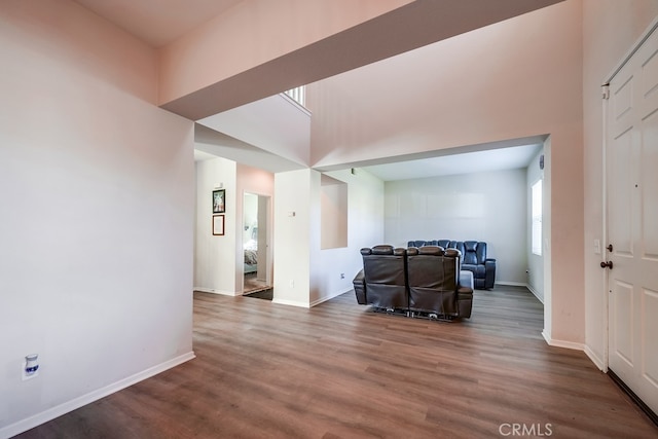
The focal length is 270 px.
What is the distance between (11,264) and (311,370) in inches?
87.7

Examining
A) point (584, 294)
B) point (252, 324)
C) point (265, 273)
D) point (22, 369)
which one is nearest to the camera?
point (22, 369)

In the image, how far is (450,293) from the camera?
3.70 metres

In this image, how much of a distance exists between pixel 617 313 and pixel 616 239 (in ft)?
1.99

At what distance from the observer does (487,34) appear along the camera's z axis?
3455 mm

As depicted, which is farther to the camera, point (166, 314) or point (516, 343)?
point (516, 343)

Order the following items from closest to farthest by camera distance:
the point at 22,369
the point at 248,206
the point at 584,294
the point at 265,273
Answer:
the point at 22,369, the point at 584,294, the point at 265,273, the point at 248,206

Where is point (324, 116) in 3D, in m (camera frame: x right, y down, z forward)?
(-0.08, -1.77, 4.68)

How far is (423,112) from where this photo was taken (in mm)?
3703

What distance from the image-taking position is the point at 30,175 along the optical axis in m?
1.75

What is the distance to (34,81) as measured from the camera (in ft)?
5.86

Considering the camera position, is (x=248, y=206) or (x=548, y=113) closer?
(x=548, y=113)

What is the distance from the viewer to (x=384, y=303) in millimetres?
4141

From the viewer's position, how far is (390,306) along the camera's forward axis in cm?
410

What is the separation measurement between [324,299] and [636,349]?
3.91 meters

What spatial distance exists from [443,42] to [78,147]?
4.29m

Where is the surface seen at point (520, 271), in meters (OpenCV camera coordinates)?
(4.57, 1.25, 6.49)

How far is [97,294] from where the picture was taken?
205 centimetres

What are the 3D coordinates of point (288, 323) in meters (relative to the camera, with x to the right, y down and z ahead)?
(-0.56, 1.43, 3.76)

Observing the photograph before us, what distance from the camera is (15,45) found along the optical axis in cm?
171

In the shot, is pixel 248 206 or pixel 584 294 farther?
pixel 248 206

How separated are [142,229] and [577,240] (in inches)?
169

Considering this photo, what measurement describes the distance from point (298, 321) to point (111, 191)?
270 cm
